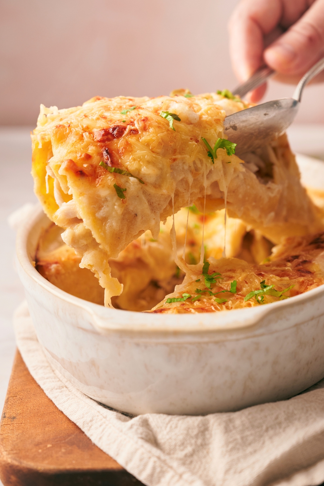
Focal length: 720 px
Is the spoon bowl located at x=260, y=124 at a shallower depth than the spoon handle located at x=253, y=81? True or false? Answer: true
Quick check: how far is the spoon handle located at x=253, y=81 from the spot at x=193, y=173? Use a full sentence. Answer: As the crow flies, the spoon handle located at x=253, y=81 to the spot at x=193, y=173 is 18.4cm.
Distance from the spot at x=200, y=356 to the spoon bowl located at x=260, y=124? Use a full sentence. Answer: The 3D distance between the spoon bowl located at x=260, y=124 and the spot at x=200, y=356 comes to 14.7cm.
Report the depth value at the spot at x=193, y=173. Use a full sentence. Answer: Along the camera's viewing axis, the spot at x=193, y=173 is 38.0cm out.
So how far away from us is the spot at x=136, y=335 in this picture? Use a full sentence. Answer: The photo places the spot at x=136, y=335 at a depth of 34.0cm.
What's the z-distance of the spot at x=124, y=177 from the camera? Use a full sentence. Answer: As far as I can tell, the spot at x=124, y=177 is 35.8cm from the camera.
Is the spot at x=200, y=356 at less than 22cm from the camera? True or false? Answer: false
